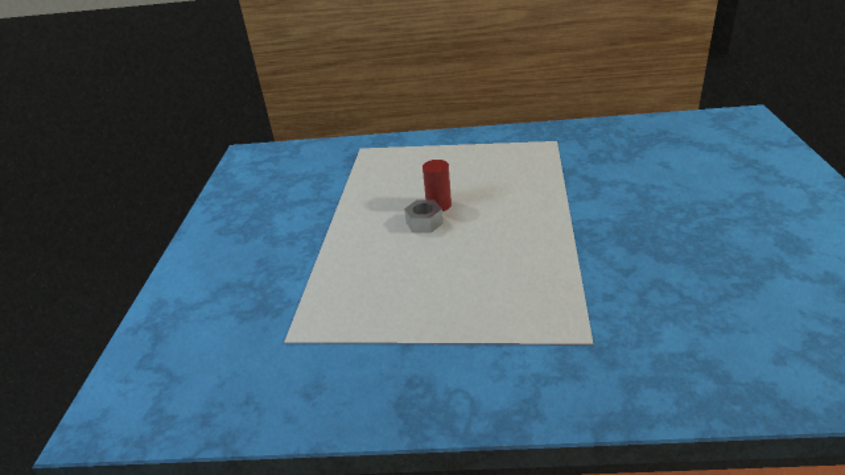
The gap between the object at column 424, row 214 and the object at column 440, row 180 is 0.6 centimetres.
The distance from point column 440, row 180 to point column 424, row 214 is 4.6 centimetres.
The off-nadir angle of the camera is 55°.
